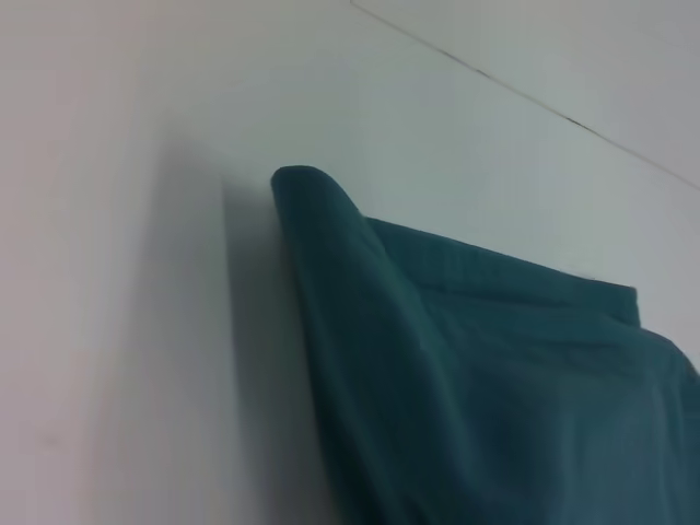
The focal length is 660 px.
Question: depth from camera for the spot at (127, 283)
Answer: 21.3 centimetres

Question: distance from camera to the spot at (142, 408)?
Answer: 20.1 centimetres

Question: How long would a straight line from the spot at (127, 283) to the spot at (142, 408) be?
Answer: 4.0 centimetres

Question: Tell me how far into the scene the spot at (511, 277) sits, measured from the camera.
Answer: 35.0 centimetres

